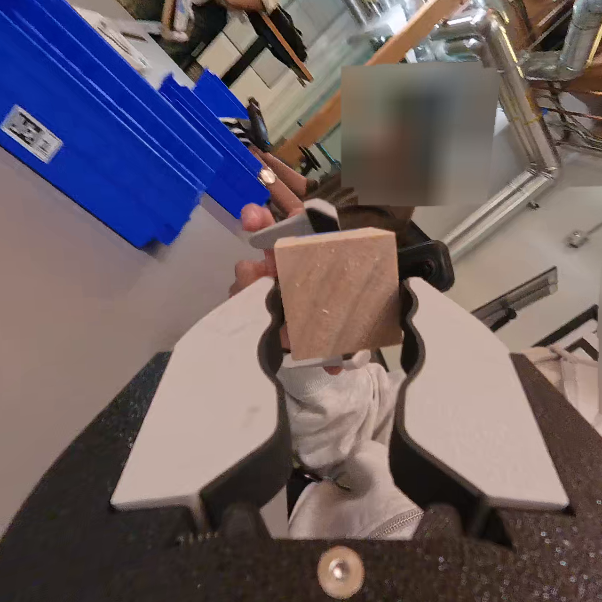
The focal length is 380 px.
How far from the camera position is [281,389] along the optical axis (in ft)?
0.266

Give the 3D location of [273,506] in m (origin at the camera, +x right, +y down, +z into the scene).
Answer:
(-0.023, 0.183, 0.334)

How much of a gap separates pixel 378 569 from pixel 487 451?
30mm

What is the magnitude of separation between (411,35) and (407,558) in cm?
437.0

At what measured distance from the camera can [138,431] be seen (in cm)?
7.5

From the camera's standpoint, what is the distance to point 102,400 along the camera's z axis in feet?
0.942

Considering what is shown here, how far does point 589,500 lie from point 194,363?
0.081 m

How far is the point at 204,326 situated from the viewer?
0.340 ft

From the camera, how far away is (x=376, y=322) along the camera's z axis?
12.5cm

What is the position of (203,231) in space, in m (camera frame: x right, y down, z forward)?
(-0.149, -0.108, 0.630)

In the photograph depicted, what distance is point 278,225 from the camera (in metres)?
0.234

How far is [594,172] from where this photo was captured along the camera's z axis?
3.433 metres

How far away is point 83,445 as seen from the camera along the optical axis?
0.241 ft

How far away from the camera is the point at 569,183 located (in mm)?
3580

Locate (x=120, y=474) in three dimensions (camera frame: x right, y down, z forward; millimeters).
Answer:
(-30, 30, 68)
